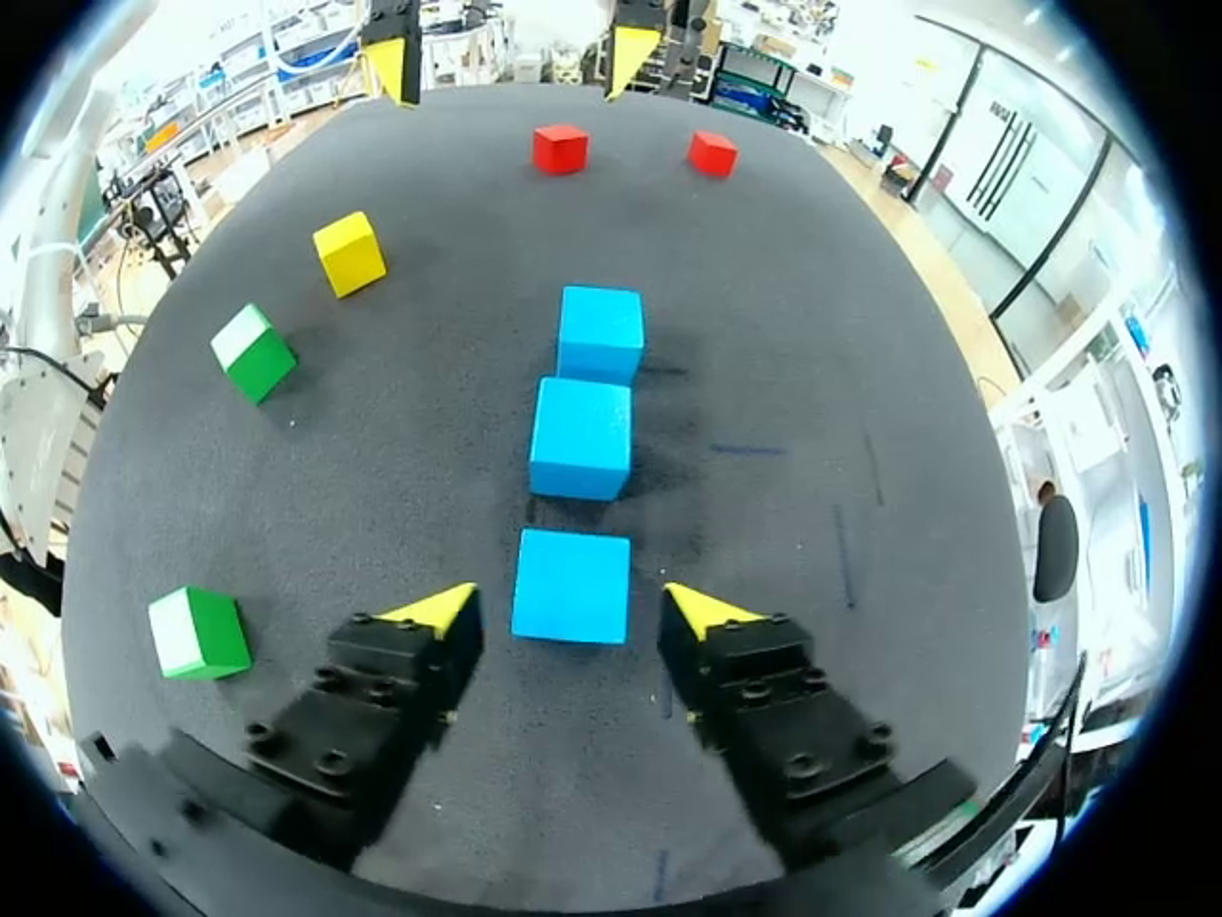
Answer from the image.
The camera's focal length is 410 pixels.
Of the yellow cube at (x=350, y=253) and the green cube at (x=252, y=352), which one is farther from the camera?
The yellow cube.
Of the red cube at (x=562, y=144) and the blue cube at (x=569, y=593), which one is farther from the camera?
The red cube.
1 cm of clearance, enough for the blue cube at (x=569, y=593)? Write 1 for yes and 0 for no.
0
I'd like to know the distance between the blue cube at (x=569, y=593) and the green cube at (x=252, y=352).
16.4 cm.
